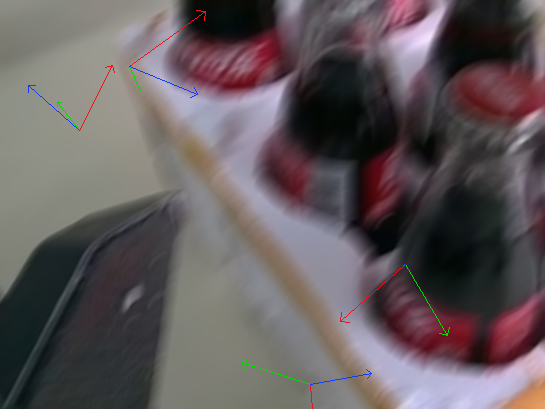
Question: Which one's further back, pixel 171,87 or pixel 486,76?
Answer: Pixel 171,87.

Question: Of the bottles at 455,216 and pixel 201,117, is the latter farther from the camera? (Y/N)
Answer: Y.

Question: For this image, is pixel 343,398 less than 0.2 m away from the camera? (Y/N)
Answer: N.

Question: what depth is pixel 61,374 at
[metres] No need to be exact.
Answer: 0.07 m.

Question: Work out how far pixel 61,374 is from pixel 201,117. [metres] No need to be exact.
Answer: 0.26 m.

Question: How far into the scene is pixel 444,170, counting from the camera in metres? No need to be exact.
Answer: 0.21 m.

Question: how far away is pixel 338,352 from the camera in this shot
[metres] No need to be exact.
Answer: 0.25 m.

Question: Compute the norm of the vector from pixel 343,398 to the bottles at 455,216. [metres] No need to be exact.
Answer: 0.09 m.

